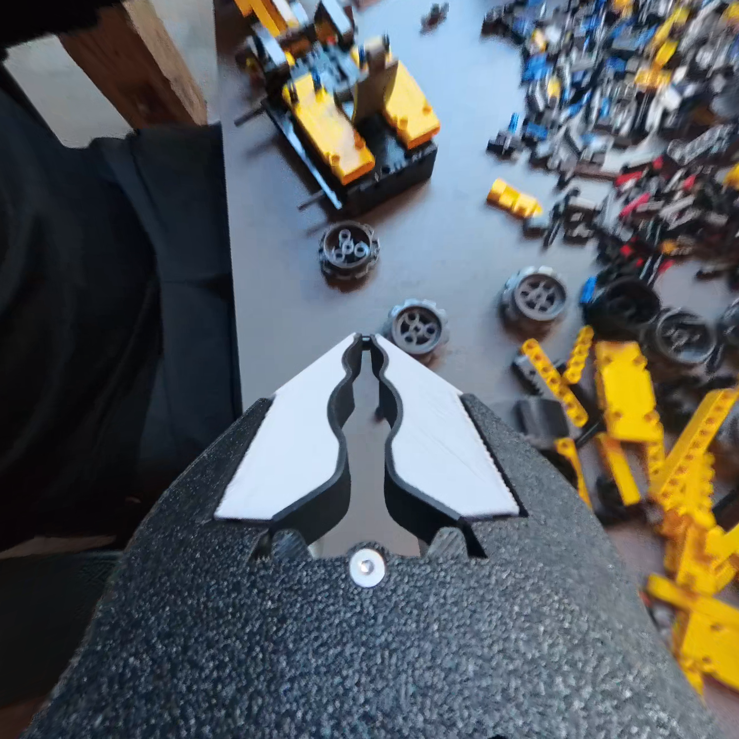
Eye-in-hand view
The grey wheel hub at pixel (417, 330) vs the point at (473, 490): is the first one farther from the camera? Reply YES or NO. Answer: YES
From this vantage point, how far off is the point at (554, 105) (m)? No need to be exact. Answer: 0.21
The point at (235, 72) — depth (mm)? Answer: 237
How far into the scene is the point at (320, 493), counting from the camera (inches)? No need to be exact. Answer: 3
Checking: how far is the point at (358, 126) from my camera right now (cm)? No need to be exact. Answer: 19
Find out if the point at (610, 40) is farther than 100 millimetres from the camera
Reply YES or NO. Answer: YES
